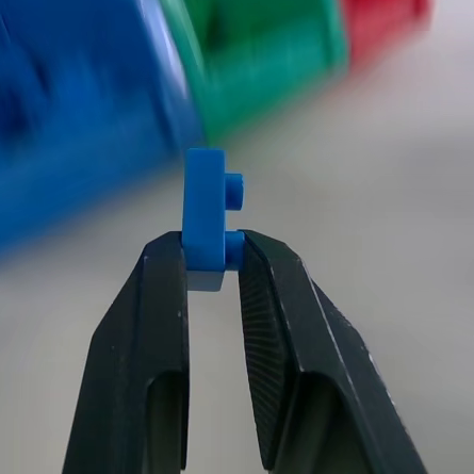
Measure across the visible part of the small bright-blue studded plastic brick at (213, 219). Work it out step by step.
Real size: about 3.4 cm
Opposite edges: (213, 149), (213, 291)
Apparent size = 291 - 149 = 142 px
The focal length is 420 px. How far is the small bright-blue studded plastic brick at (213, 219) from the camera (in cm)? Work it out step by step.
Depth = focal length * real size / apparent size = 420 * 3.4 / 142 = 10.1 cm
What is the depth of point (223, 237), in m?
0.092
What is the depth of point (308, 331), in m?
0.064
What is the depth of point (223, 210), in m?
0.095
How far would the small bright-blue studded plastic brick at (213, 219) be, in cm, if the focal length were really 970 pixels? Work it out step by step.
Depth = focal length * real size / apparent size = 970 * 3.4 / 142 = 23.2 cm
